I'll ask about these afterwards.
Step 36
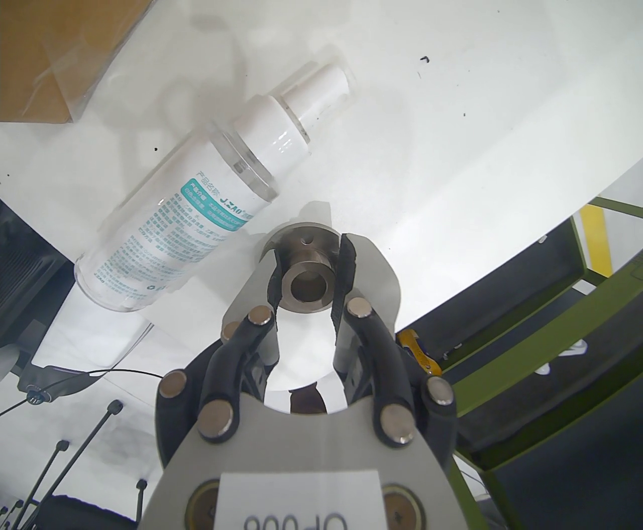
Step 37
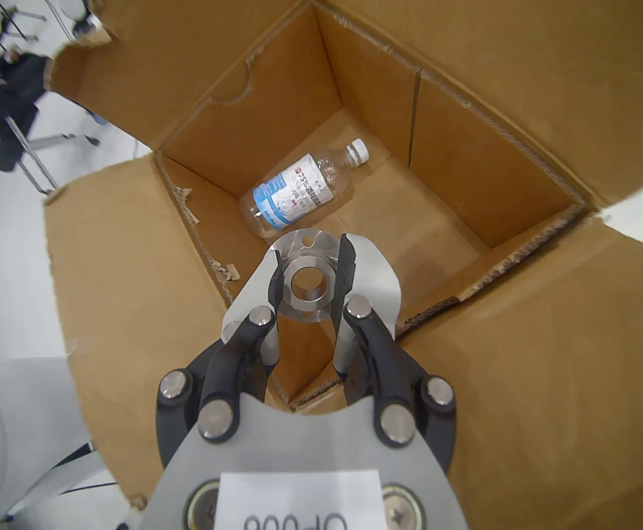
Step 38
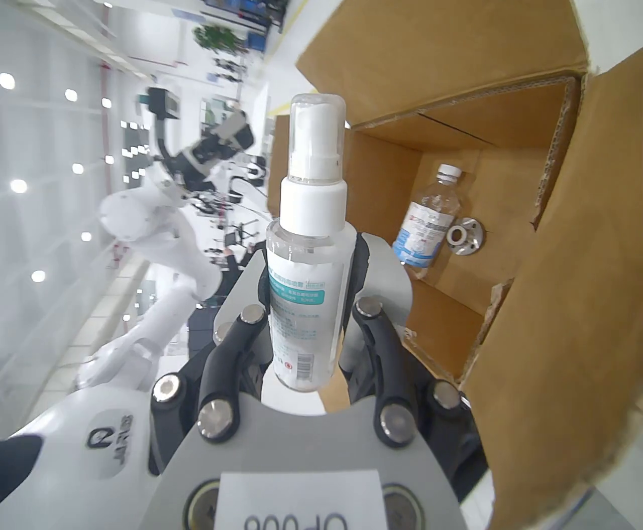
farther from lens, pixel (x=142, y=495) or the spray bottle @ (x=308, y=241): pixel (x=142, y=495)
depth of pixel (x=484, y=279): 31.7 cm
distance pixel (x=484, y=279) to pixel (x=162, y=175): 49.3 cm
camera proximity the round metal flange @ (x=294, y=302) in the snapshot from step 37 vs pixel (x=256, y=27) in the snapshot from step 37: the round metal flange @ (x=294, y=302) in the snapshot from step 37
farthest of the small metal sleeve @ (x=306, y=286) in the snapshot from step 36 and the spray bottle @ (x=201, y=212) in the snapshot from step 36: the small metal sleeve
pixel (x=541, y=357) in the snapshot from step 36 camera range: 42.9 cm
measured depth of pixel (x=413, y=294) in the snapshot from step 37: 28.9 cm
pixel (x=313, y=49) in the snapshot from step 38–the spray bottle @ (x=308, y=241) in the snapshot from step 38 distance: 29.6 cm
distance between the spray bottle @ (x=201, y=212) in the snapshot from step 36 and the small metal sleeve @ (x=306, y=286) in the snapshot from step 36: 6.0 cm
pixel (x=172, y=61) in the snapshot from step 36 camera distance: 10.1 cm
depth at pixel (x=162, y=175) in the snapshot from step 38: 36.7 cm
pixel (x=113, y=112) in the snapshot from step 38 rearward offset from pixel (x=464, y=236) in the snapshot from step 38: 591.5 cm
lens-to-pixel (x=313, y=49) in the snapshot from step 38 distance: 27.2 cm
